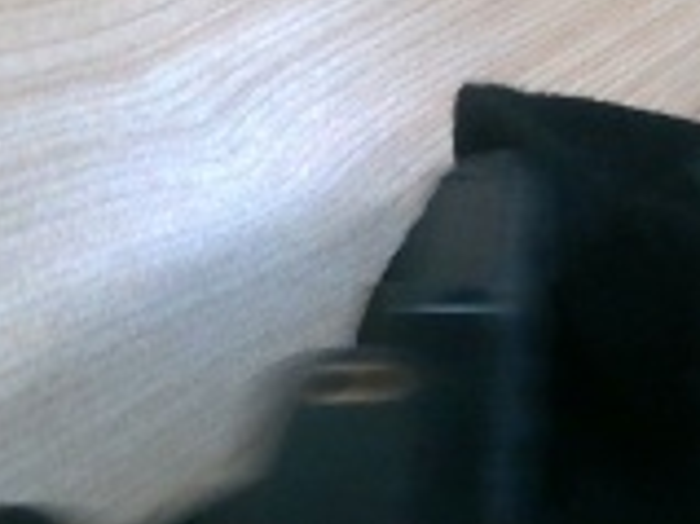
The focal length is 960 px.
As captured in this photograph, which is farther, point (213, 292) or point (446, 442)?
point (213, 292)

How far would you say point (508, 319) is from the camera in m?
0.08

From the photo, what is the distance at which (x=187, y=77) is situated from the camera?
0.18 meters

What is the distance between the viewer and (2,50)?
174 millimetres

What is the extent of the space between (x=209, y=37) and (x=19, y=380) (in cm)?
7.2

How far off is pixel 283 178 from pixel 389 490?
0.392 ft

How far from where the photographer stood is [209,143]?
176mm

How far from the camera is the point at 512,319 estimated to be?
0.08 meters

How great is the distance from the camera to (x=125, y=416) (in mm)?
152

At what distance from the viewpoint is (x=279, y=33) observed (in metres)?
0.19

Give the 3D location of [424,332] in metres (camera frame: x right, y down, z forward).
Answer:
(0.006, 0.006, 0.078)

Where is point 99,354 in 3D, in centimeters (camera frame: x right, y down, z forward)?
(-3.7, 1.4, 15.5)

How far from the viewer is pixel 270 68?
0.613 ft

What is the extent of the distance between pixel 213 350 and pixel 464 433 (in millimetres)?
89

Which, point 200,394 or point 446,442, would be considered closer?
point 446,442

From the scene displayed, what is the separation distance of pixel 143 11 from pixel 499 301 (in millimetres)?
128
